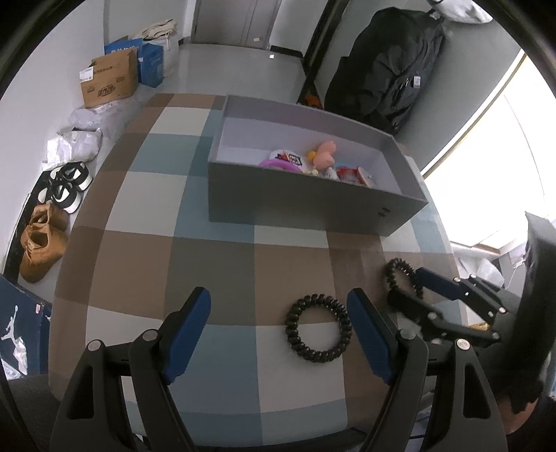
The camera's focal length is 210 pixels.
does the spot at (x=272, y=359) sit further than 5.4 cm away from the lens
yes
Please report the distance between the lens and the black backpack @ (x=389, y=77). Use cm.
It's about 32.6 cm away.
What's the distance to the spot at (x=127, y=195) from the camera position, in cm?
The depth is 15.2 cm.
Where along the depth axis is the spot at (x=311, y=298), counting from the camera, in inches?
Close to 5.9 in.
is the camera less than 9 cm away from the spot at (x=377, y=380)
no
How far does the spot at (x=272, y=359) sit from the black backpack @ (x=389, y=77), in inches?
The distance is about 21.3 in.
